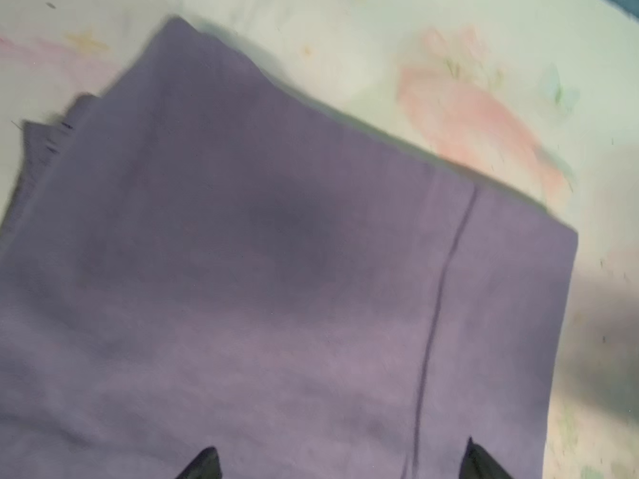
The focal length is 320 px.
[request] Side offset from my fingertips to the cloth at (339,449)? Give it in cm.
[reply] left by 0.3
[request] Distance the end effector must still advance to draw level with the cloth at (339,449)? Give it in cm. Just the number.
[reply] 6.9
